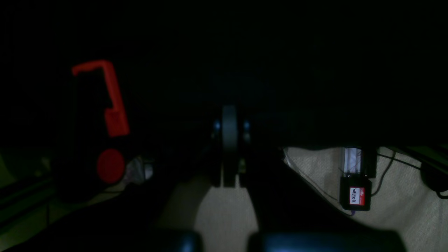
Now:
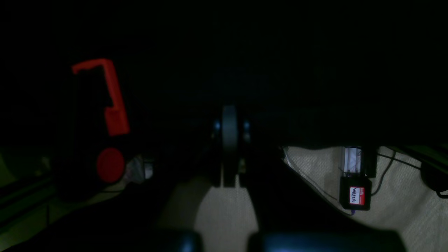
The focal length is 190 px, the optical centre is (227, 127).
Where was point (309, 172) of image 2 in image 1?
[309, 173]
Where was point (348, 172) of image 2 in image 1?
[348, 173]
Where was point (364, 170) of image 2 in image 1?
[364, 171]
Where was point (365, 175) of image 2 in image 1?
[365, 175]
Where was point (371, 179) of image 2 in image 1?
[371, 179]
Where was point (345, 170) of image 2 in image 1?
[345, 170]
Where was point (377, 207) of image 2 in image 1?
[377, 208]
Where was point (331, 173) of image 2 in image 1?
[331, 174]
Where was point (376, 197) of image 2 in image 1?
[376, 197]
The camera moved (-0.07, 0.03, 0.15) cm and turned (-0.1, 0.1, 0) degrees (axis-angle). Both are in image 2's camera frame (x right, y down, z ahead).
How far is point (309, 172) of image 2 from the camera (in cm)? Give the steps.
Same point in image 1: (309, 173)
Lens distortion: small
Corrected for the turn = (309, 173) rotated by (0.1, -0.1, 0) degrees = (309, 173)
Disparity in y = 173 - 172 = 1 px, too small to triangulate
Estimated depth: about 84.7 cm
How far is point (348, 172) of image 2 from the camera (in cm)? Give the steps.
Same point in image 1: (348, 173)
Lens distortion: small
Corrected for the turn = (348, 173) rotated by (0.1, -0.1, 0) degrees = (347, 173)
Disparity in x = 347 - 348 = -1 px, too small to triangulate
Estimated depth: about 77.9 cm
